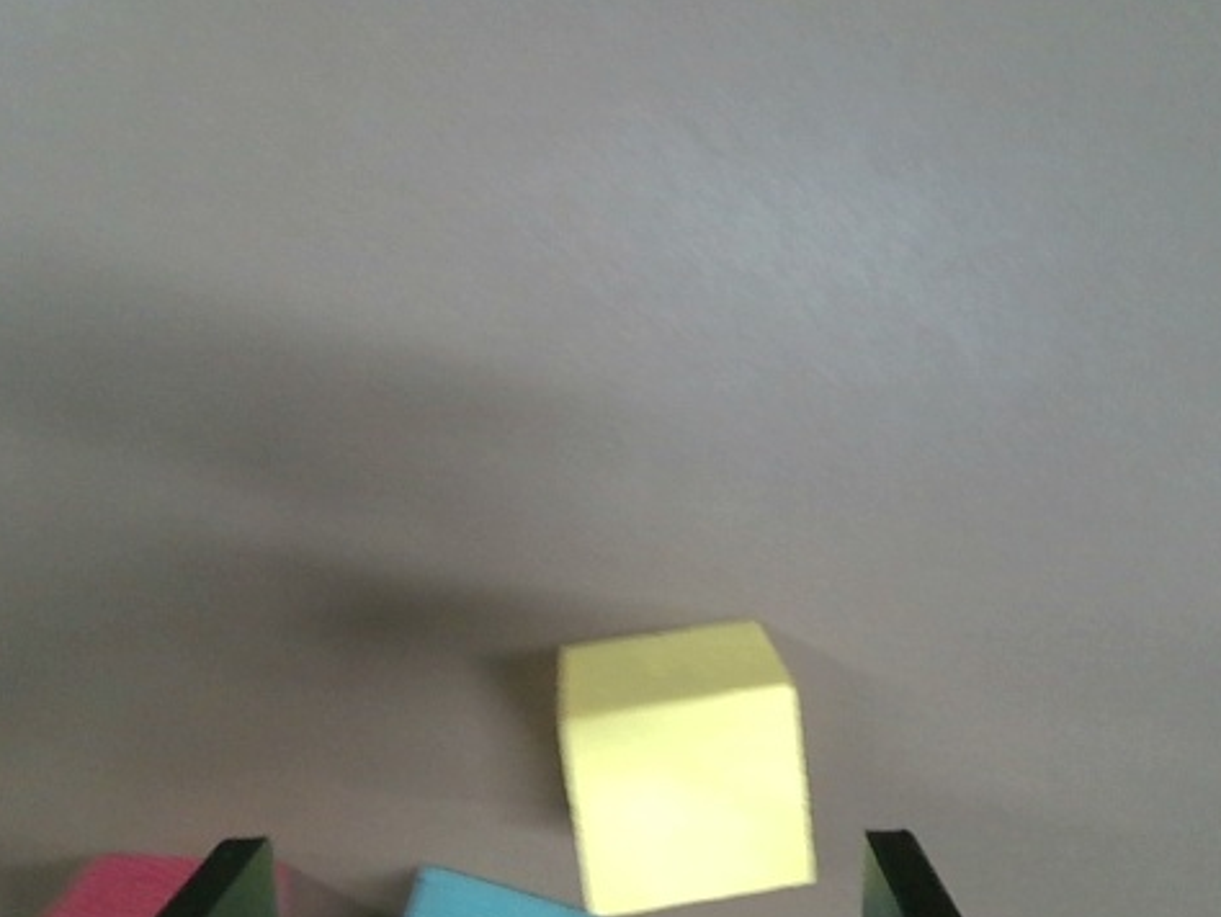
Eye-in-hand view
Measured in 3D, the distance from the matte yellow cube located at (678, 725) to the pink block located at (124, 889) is 7.1 in.
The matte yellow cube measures 2.5 in across.
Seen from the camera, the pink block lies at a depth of 11.8 in.
